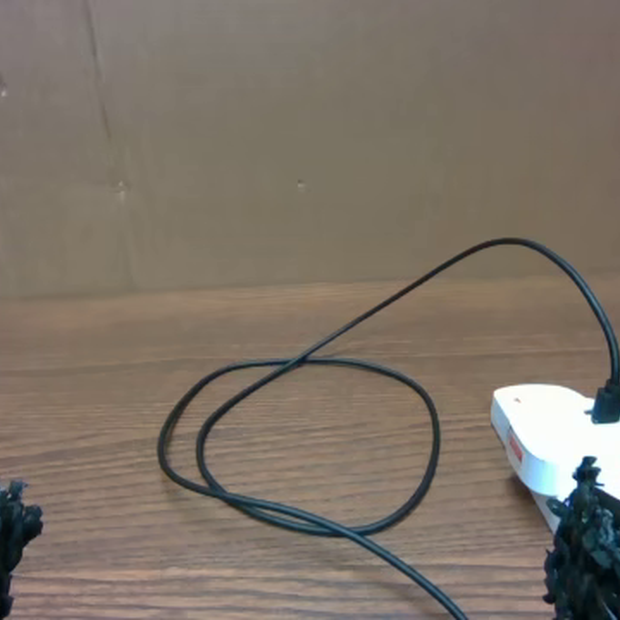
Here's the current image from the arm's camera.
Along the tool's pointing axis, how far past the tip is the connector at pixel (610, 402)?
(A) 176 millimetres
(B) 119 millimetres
A
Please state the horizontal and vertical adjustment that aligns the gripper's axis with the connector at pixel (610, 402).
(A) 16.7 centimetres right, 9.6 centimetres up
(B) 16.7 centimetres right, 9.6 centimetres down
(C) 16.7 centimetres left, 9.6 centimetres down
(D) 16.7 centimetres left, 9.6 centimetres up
B
